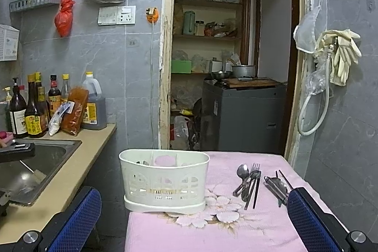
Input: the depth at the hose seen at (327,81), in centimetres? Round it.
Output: Approximately 90 centimetres.
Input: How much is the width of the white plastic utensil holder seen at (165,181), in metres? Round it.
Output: About 0.17 metres, judging by the image.
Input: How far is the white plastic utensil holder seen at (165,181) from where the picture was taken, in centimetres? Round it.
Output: Close to 43 centimetres.
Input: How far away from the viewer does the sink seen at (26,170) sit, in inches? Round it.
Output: Close to 27 inches.
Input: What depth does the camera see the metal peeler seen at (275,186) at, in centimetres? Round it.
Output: Roughly 55 centimetres from the viewpoint.
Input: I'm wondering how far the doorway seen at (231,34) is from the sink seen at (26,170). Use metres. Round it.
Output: The distance is about 2.12 metres.
